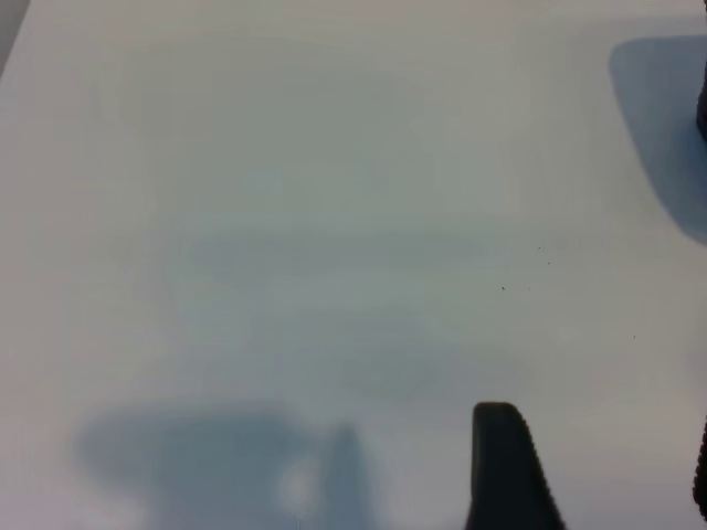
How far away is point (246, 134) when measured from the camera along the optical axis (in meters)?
0.360

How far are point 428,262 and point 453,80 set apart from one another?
145 millimetres

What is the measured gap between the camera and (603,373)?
0.281 m

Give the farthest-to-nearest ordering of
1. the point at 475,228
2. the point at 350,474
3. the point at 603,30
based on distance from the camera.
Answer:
1. the point at 603,30
2. the point at 475,228
3. the point at 350,474

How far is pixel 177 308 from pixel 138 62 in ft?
0.624

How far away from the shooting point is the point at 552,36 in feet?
1.348

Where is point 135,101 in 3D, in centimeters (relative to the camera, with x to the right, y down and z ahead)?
(-14.6, -9.7, 37.1)

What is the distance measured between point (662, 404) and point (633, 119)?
0.188 meters

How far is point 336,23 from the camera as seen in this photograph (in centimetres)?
41.5

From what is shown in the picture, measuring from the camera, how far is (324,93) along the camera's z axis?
0.380 metres

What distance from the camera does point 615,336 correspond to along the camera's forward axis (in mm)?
292

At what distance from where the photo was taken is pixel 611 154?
13.98 inches

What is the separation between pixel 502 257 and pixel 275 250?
125 millimetres

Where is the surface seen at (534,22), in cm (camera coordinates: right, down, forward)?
(12.6, -16.6, 41.9)

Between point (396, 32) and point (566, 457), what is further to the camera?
point (396, 32)

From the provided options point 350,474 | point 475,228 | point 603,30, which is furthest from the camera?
point 603,30

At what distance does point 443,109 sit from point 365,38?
0.281 feet

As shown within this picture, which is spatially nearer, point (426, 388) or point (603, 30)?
point (426, 388)

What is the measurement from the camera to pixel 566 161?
351mm

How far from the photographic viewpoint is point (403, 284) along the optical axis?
30.6 cm

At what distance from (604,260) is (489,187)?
76 millimetres

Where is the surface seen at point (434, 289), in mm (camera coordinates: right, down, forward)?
(40, 21, 304)
